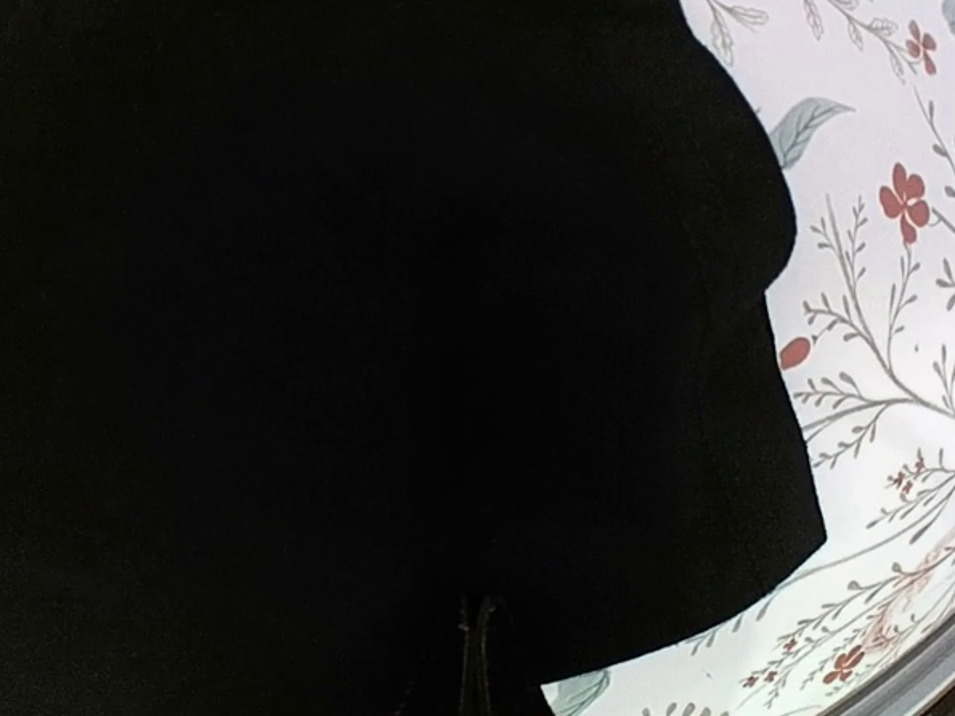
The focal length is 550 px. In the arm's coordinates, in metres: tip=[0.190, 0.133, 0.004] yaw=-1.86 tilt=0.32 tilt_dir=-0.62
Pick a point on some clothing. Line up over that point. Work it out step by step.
Clothing: pixel (365, 265)
Going straight down, the gripper lands at: (473, 617)
Gap right in the image ≈ -0.015 m
Gap up in the image ≈ 0.064 m
Image right, in the arm's axes = (cos(yaw), sin(yaw)) = (cos(-1.86), sin(-1.86)) = (-0.285, -0.958)
Image up, in the arm's axes = (-sin(yaw), cos(yaw)) = (0.958, -0.285)
Move = gap right × image right + gap up × image up = -0.015 × (-0.285, -0.958) + 0.064 × (0.958, -0.285) = (0.066, -0.004) m
Goal = tip + move = (0.190, 0.133) + (0.066, -0.004) = (0.256, 0.129) m
Length of the move = √(0.066² + (-0.004)²) = 0.066 m
Lined up to begin with (within 0.02 m)? 0.066 ≥ 0.02, so no
